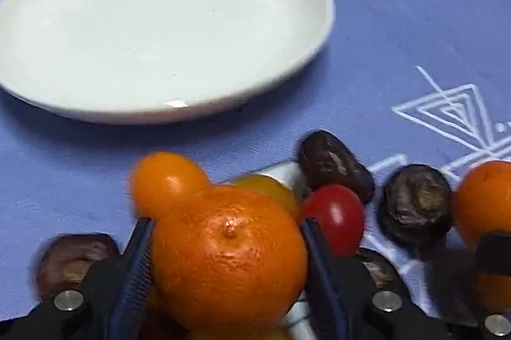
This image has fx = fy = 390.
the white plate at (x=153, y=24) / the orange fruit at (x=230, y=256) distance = 22.5 cm
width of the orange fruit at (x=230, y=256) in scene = 4.2 cm
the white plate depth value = 27.9 cm
